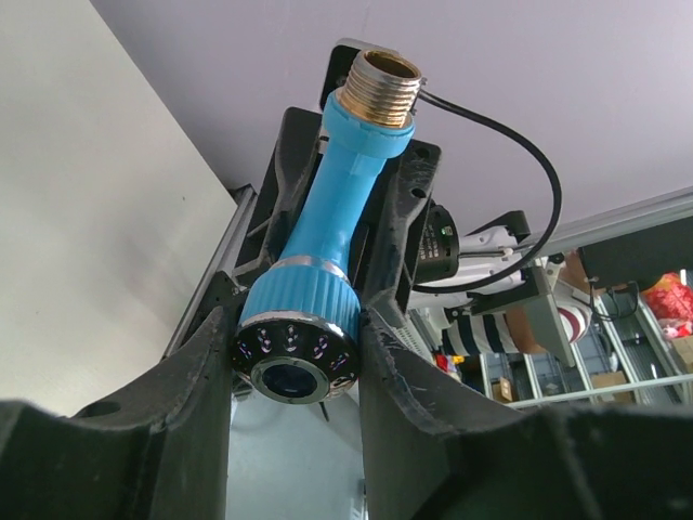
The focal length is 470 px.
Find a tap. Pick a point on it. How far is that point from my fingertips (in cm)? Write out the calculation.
Where the fingertips would meet: pixel (298, 317), depth: about 14.9 cm
Tap: pixel (318, 234), depth: about 14.3 cm
Forward = object depth - fingertip depth = 14.3 - 14.9 = -0.6 cm
Right of the fingertips: about 0.6 cm
Down from the fingertips: about -2.6 cm
Straight-line distance = sqrt(forward^2 + right^2 + down^2) = sqrt((-0.6)^2 + 0.6^2 + (-2.6)^2) = 2.7 cm
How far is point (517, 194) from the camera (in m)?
0.76
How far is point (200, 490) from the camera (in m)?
0.08
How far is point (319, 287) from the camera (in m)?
0.13
